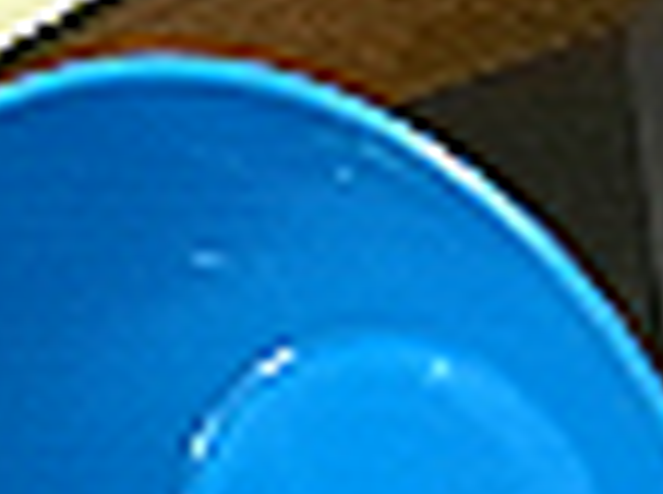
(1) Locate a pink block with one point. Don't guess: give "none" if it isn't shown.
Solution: none
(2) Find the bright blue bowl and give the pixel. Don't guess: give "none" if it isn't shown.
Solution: column 198, row 487
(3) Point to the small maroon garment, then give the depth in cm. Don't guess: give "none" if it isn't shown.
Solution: none
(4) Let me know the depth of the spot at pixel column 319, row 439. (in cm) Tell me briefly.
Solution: Estimated at 20.5 centimetres.
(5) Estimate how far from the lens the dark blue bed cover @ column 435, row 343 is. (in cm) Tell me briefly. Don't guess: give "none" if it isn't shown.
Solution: none
